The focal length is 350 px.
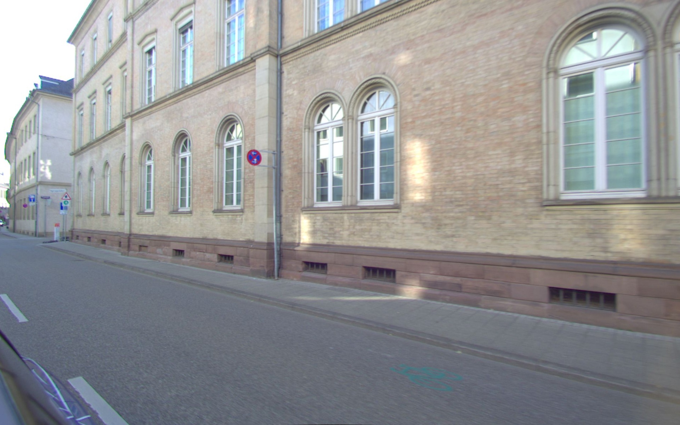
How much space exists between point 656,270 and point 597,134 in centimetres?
221

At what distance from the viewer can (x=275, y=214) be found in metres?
9.45

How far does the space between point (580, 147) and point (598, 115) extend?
64cm

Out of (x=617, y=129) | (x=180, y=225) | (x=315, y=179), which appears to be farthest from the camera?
(x=180, y=225)

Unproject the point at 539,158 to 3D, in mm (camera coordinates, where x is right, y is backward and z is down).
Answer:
(3258, -5628, -814)

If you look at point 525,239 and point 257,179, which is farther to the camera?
point 257,179

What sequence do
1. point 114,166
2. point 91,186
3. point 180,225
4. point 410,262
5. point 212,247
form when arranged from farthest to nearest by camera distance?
point 91,186
point 114,166
point 180,225
point 212,247
point 410,262

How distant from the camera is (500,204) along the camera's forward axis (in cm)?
595

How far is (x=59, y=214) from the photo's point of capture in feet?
90.9

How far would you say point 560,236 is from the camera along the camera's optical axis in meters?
5.41

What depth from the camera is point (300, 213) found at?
905cm

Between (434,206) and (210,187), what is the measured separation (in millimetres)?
7317

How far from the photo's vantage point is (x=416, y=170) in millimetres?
6984

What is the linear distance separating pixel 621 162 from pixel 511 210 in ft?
5.26

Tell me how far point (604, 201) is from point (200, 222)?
10.4m

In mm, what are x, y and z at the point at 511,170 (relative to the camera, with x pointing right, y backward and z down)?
(2950, -5899, -653)

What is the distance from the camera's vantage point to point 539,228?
5.60 metres

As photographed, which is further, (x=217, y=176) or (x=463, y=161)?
(x=217, y=176)

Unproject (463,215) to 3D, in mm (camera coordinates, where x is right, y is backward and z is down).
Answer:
(2327, -6366, 71)

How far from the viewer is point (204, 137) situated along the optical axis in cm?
1141

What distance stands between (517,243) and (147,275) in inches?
403

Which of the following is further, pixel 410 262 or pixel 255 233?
pixel 255 233

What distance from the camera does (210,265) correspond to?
1078 cm
